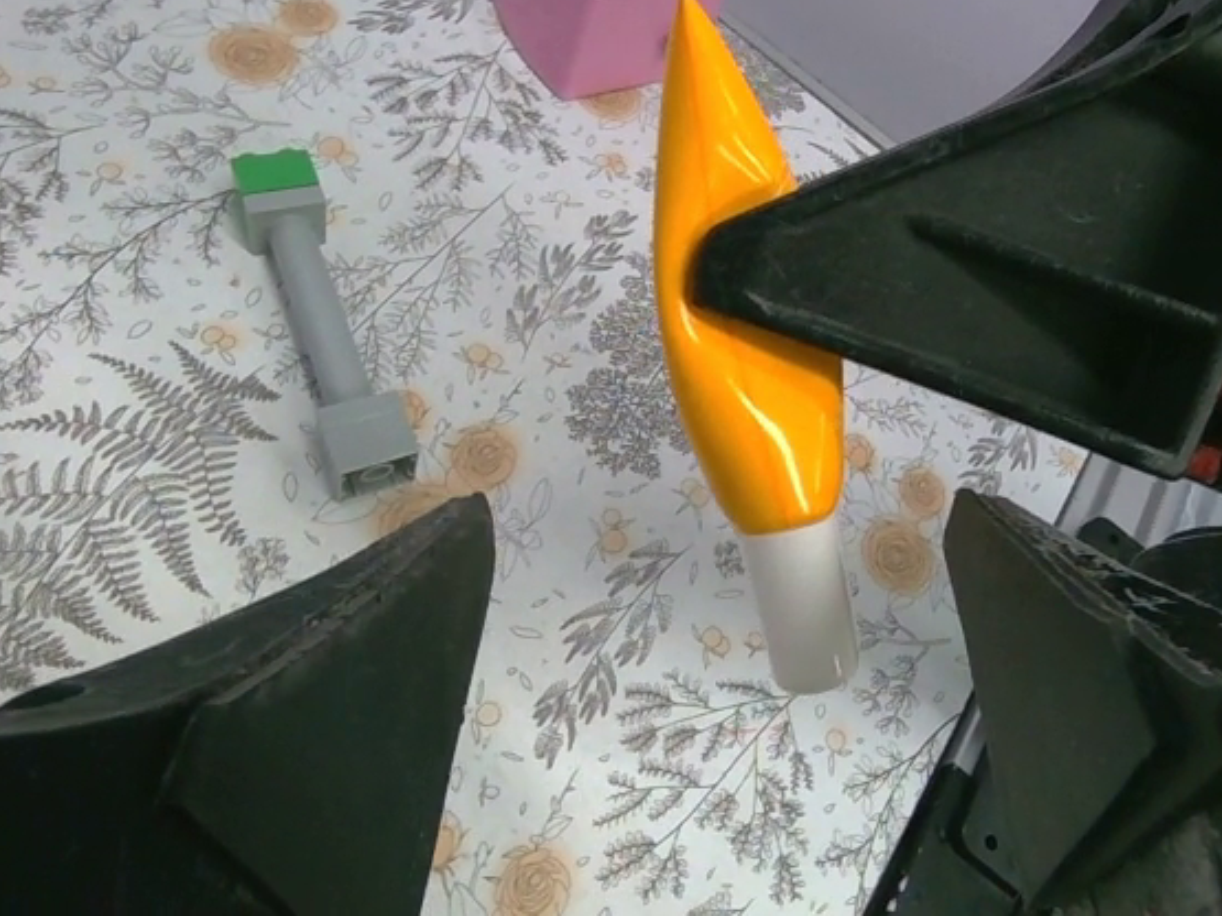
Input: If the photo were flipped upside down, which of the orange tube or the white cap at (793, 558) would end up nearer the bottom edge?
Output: The orange tube.
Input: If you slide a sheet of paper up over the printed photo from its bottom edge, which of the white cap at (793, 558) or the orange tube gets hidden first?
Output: The white cap.
